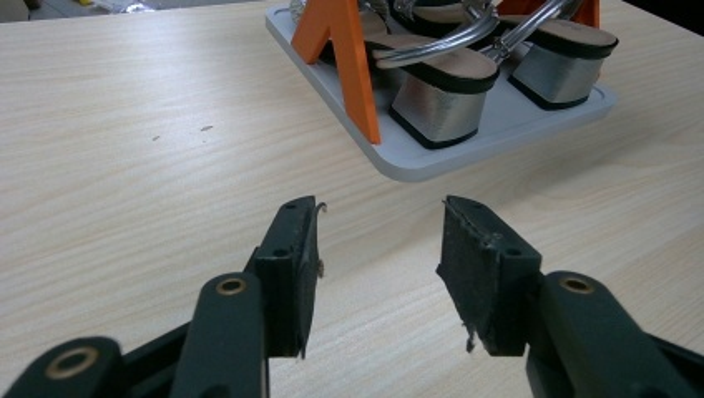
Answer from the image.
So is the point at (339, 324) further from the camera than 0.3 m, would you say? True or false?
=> false
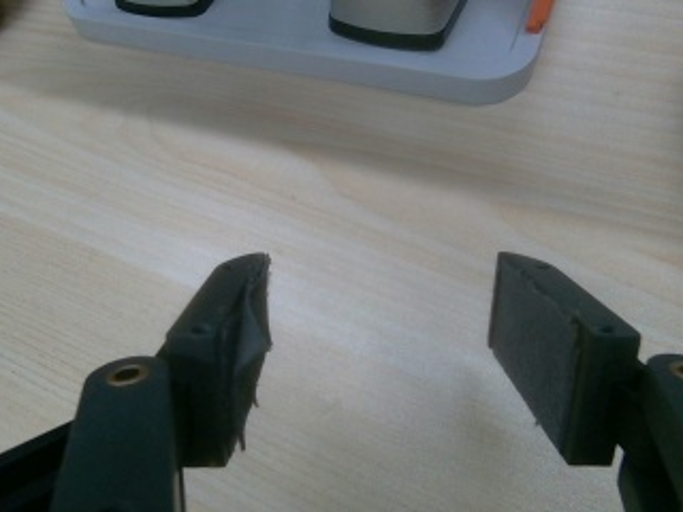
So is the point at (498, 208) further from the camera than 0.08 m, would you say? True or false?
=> true
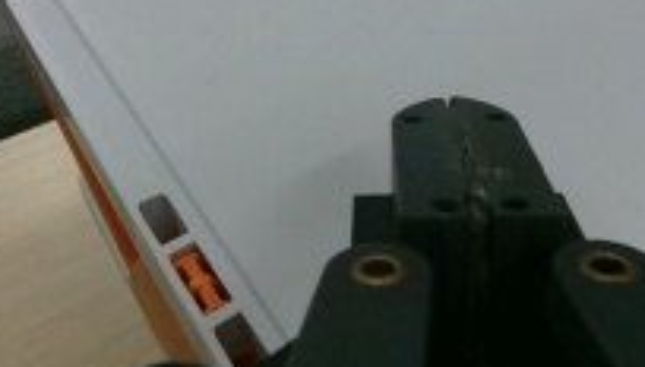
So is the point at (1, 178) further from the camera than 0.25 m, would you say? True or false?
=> true
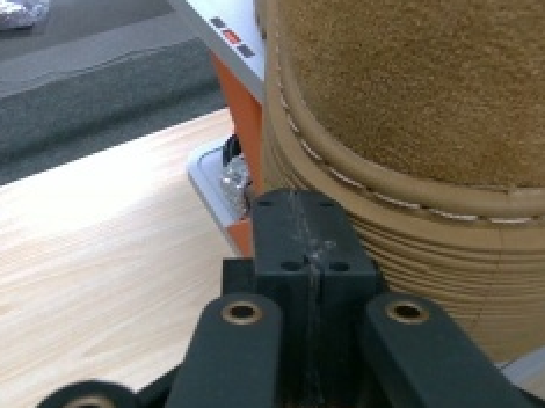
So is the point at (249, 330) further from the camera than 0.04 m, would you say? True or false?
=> true
